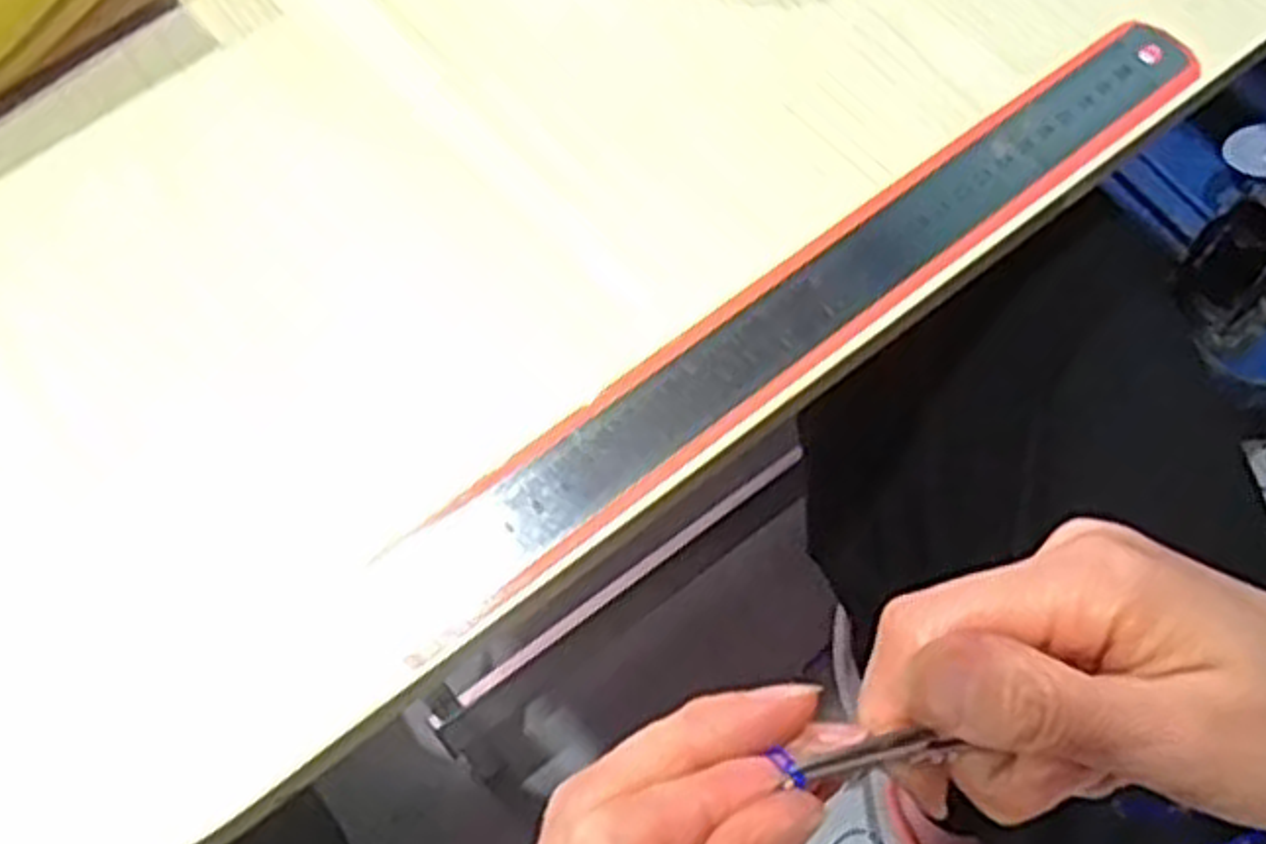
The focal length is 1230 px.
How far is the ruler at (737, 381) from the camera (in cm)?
38.7
